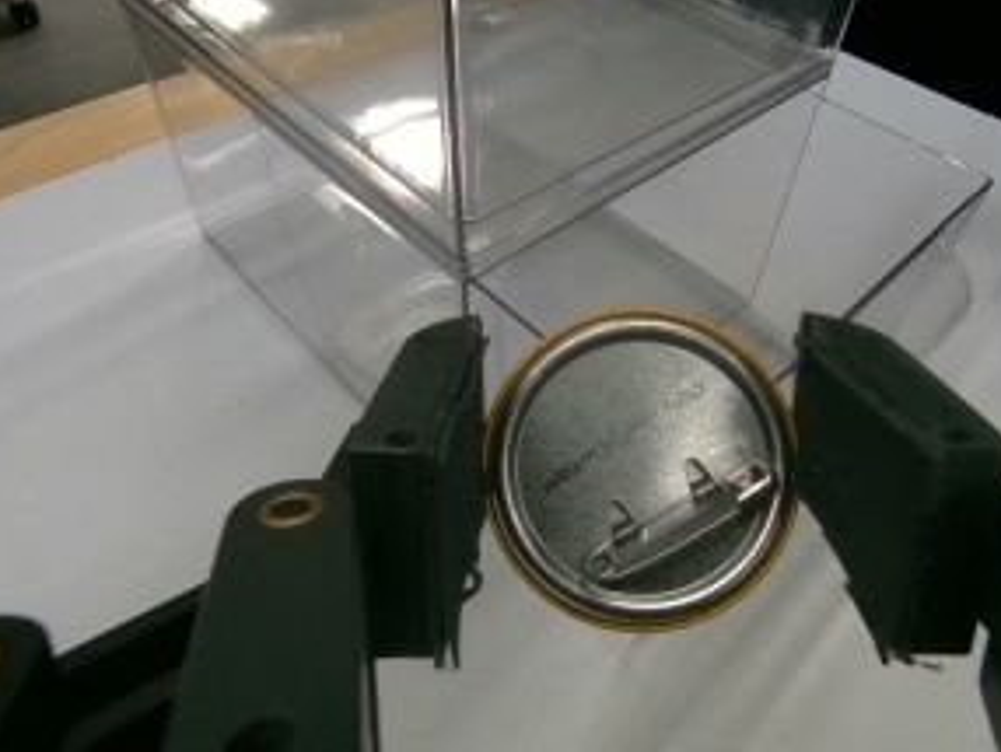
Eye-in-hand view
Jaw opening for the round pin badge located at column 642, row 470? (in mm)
39 mm
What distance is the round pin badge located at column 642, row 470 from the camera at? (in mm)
100 mm
